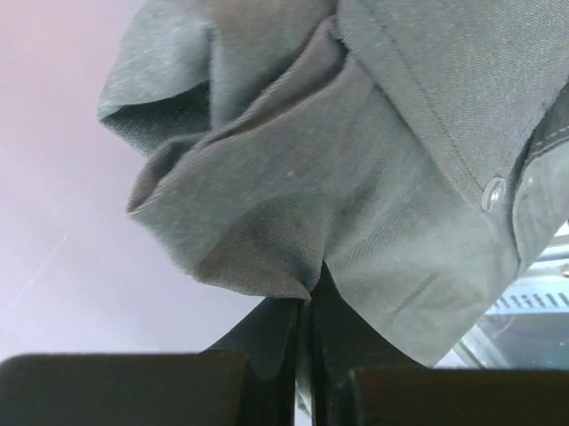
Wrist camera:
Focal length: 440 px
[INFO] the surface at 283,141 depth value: 0.09m
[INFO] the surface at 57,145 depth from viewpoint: 0.32m
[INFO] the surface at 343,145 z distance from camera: 0.10m
